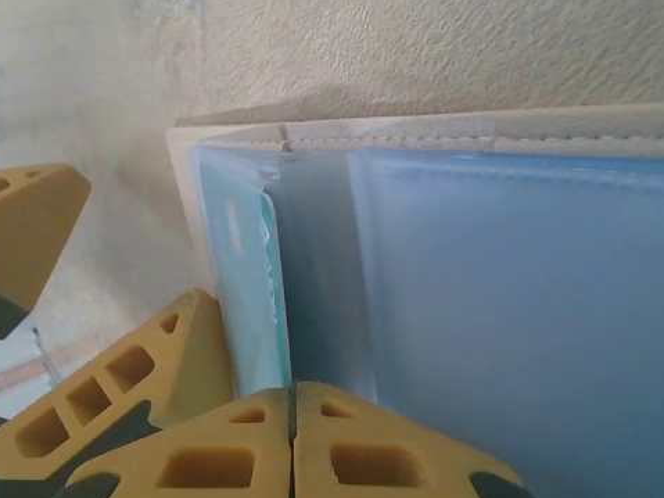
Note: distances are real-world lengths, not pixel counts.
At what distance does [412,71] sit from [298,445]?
5.3 centimetres

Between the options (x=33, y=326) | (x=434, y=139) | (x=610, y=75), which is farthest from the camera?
(x=33, y=326)

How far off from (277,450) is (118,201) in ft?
0.537

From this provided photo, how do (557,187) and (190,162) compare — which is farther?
(190,162)

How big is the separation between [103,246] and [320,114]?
0.188m

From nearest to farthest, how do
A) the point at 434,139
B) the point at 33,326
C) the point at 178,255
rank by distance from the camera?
the point at 434,139 → the point at 178,255 → the point at 33,326

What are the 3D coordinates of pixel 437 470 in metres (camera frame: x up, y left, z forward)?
(-0.026, -0.012, 0.067)

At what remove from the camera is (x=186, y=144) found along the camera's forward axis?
14.2cm

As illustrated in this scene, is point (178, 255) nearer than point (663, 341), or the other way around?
point (663, 341)

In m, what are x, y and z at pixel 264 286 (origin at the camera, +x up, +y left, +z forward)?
(-0.007, 0.013, 0.103)

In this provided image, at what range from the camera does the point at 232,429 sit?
0.246 feet

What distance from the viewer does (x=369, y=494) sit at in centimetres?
6.2

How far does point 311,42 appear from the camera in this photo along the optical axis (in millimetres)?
92

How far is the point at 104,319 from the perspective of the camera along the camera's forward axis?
0.985 feet

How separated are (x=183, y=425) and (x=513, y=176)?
55mm

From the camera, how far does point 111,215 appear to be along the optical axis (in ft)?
0.733

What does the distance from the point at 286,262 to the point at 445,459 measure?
52 millimetres

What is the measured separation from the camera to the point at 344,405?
0.084 m

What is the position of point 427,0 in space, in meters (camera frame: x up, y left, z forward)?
(0.033, -0.013, 0.072)

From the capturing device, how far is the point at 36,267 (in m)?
0.213

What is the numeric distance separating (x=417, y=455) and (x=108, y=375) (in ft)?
0.280

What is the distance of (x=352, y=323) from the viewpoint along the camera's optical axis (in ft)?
0.345

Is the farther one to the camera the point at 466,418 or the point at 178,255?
the point at 178,255
